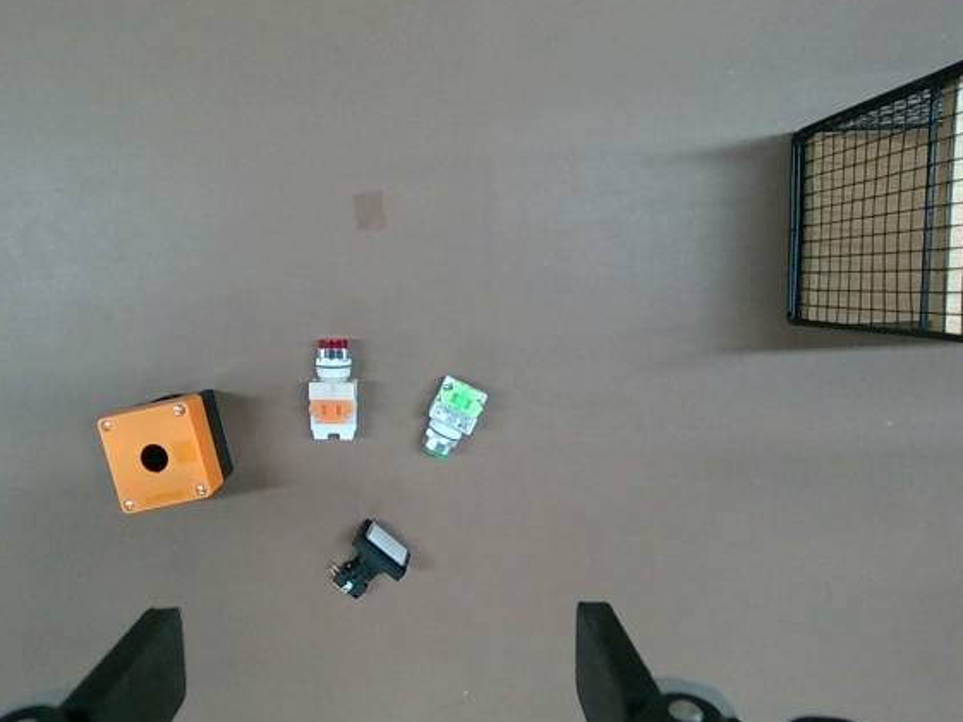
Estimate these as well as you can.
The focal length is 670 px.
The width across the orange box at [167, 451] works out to 8.8 cm.
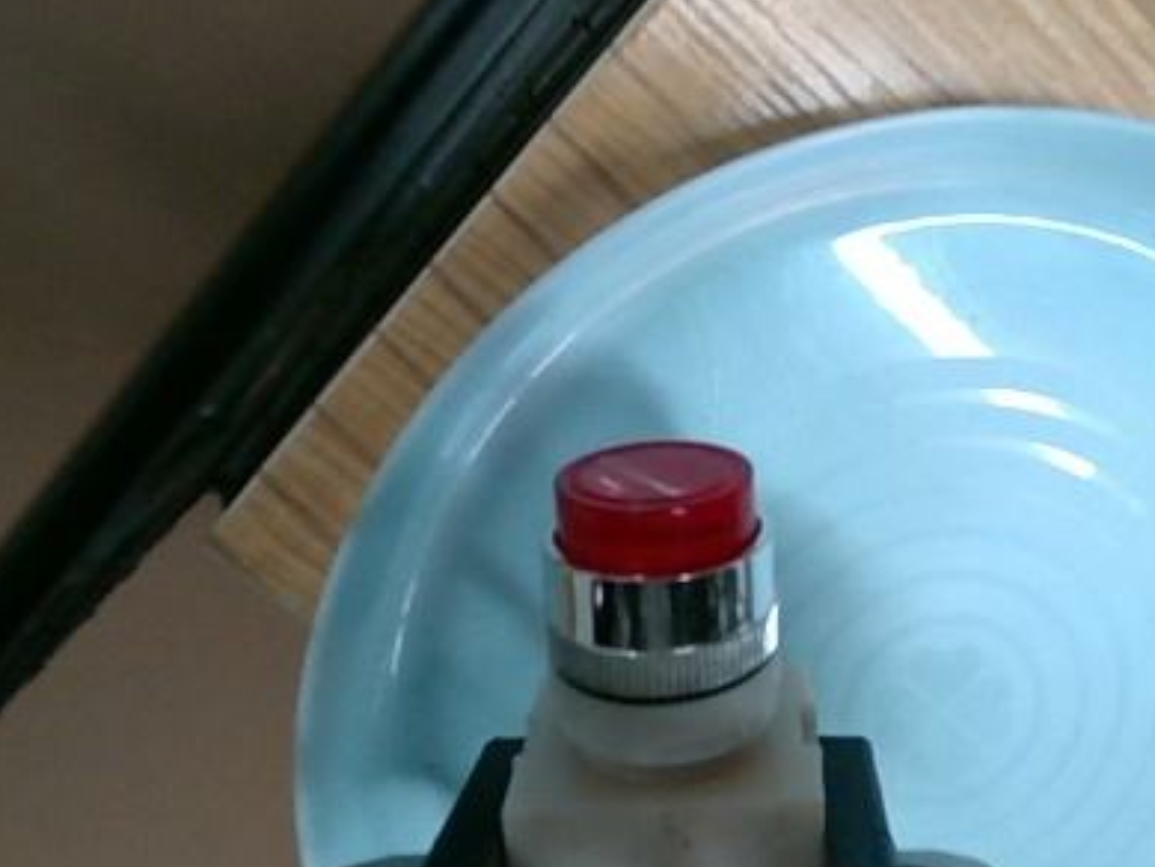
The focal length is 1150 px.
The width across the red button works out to 2.2 cm.
